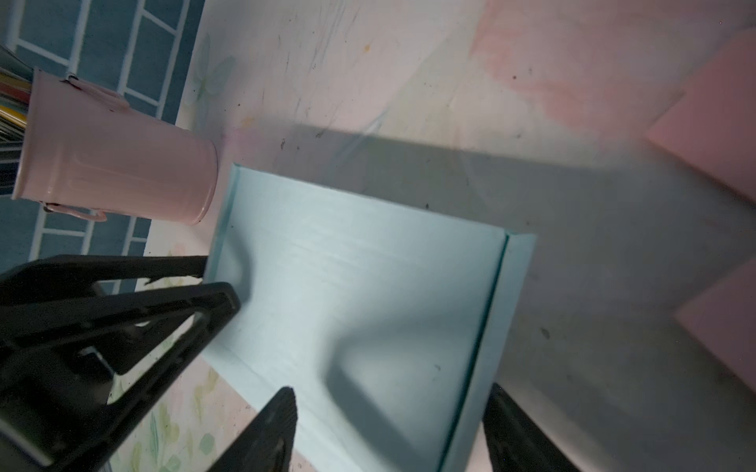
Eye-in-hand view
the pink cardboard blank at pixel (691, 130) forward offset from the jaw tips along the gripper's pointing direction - 3.4 centimetres
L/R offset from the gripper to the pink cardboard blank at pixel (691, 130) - right 10.4 centimetres
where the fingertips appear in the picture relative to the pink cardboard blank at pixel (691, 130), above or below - below
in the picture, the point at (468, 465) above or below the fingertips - below
